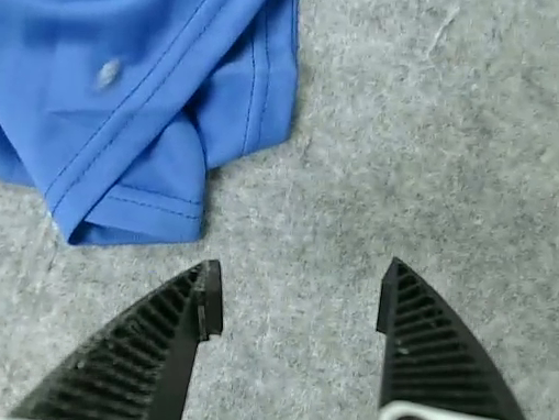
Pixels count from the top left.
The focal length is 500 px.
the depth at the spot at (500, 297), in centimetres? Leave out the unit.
21.7

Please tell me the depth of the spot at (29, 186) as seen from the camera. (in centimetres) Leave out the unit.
18.8

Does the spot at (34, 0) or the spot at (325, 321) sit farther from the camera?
spot at (325, 321)

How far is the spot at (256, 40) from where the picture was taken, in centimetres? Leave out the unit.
18.1

